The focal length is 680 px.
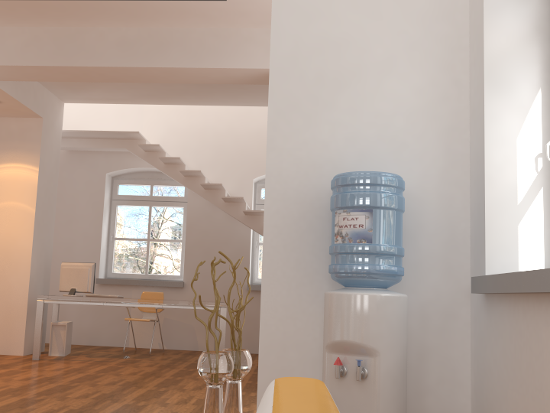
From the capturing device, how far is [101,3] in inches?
236

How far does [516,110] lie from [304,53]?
3.91ft

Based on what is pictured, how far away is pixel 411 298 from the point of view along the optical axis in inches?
145

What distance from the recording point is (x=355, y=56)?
3.88m

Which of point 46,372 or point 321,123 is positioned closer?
point 321,123

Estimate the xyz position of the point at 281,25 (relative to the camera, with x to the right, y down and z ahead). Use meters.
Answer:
(0.04, -1.05, 3.92)

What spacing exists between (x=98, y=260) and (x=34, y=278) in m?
1.81

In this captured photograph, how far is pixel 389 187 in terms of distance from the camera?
3.36 meters

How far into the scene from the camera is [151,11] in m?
6.14

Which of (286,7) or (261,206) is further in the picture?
(261,206)

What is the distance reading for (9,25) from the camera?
21.5 feet

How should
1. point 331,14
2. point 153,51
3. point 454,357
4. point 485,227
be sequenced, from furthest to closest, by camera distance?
point 153,51
point 331,14
point 454,357
point 485,227

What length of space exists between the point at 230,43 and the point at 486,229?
3788 millimetres

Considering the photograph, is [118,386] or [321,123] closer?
[321,123]

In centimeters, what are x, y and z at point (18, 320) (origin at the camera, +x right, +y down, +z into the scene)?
(-316, 141, 824)

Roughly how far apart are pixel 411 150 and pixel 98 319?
7.46m

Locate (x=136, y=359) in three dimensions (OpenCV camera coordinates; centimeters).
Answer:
(-174, 191, 843)

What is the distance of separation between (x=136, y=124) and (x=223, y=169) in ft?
5.11

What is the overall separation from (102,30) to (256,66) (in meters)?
1.56

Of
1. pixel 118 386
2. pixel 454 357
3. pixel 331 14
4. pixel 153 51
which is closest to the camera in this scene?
pixel 454 357

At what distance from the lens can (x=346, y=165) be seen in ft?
12.5

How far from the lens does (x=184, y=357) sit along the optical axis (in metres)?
8.91

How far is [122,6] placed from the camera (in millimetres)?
6052
